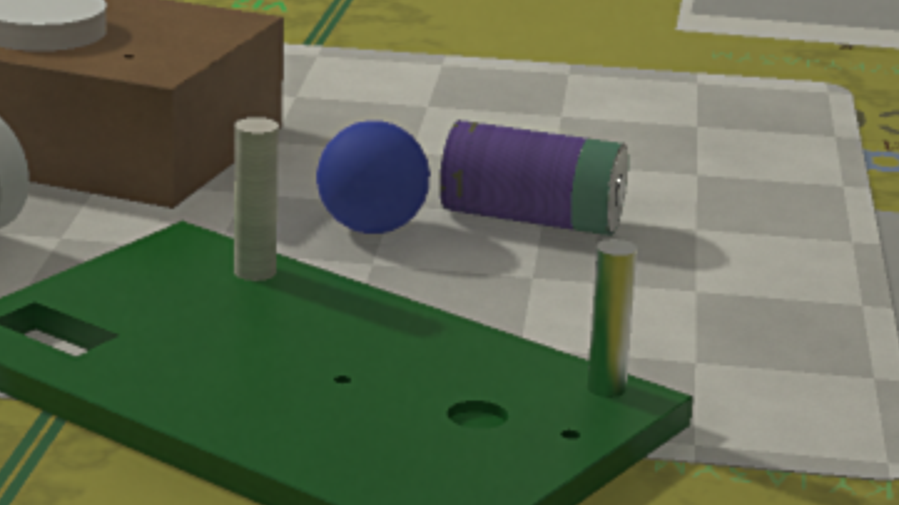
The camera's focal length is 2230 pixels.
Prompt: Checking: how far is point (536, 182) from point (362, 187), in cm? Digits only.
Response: 6.3

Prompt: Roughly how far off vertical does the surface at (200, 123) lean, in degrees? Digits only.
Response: 0

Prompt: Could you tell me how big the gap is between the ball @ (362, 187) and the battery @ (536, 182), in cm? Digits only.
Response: 0.5

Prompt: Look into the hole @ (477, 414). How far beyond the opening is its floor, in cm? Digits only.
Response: 0.4

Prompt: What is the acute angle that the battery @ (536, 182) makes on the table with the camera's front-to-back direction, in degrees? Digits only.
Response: 74

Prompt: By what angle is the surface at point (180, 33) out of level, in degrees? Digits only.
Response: 0

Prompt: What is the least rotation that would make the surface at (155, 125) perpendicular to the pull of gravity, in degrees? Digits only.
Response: 90

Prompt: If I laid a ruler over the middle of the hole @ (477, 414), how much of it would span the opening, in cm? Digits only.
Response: 1.8

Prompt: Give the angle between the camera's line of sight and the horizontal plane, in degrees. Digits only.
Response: 23

